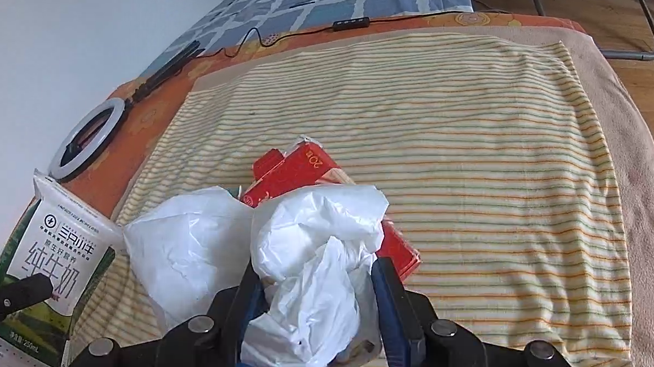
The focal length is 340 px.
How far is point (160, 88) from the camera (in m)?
0.703
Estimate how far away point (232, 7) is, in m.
1.121
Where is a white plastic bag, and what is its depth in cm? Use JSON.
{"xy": [316, 239], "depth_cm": 11.1}
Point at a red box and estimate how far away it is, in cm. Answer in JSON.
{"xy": [307, 165], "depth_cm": 27.0}
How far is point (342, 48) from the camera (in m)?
0.473
